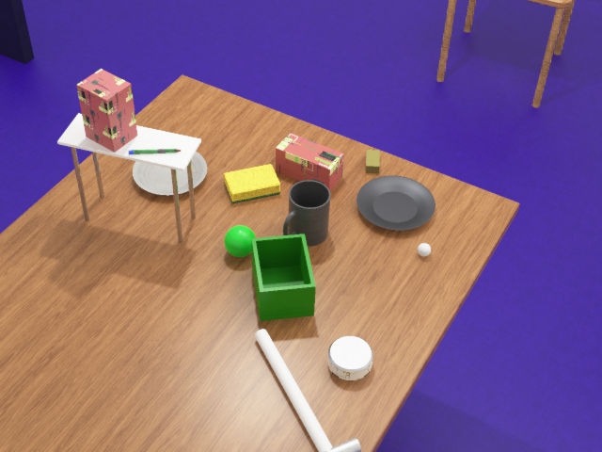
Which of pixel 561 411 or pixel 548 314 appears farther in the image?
pixel 548 314

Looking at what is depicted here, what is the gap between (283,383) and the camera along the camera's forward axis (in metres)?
1.700

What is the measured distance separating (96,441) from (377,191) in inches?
33.05

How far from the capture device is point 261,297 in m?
1.775

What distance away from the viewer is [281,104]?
347.7 cm

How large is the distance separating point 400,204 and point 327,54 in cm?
177.7

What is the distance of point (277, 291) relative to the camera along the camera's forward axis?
5.809 ft

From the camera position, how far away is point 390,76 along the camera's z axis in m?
3.620

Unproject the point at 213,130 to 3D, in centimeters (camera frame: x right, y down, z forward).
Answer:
(-21.1, -23.1, 224.0)

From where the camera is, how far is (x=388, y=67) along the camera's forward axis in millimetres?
3664

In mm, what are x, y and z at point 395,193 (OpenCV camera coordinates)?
(214, -73, 2091)

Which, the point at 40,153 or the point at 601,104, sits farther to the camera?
the point at 601,104

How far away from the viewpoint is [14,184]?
123.48 inches

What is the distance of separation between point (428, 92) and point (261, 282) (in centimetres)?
196.0

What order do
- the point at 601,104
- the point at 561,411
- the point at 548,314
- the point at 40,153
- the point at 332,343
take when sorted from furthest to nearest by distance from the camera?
the point at 601,104 > the point at 40,153 > the point at 548,314 > the point at 561,411 > the point at 332,343

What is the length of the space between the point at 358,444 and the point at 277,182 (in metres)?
0.681

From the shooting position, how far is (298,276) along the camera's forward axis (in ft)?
6.262

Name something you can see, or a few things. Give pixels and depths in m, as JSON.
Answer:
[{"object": "bin", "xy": [279, 271], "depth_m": 1.917}, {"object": "ball", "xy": [239, 241], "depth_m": 1.900}]
